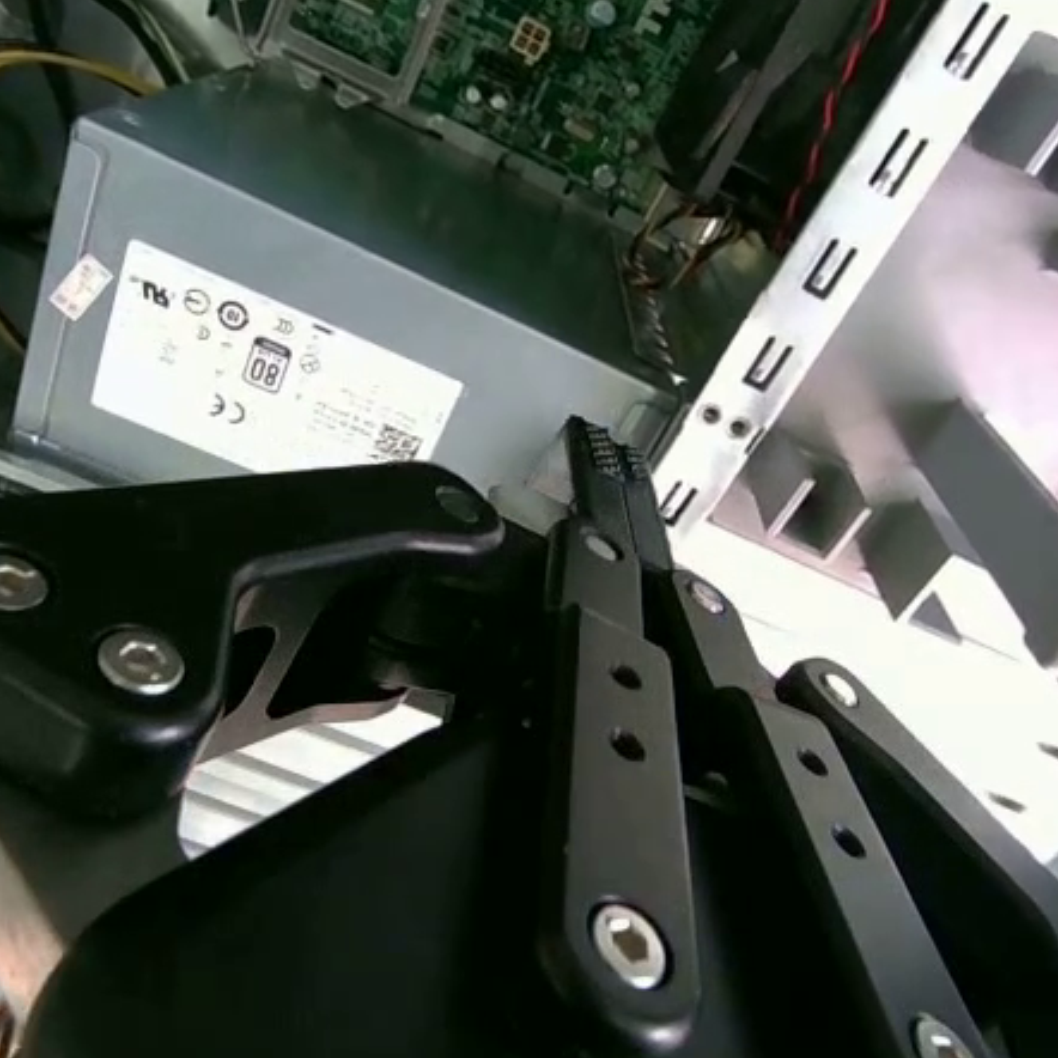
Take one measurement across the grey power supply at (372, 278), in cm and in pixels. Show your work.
True span ≈ 14.7 cm
Edges: (46, 274), (618, 282)
Apparent span = √((618 - 46)² + (282 - 274)²) = 572 px
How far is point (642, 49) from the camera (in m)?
0.304
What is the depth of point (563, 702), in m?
0.086
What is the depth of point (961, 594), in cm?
42.1
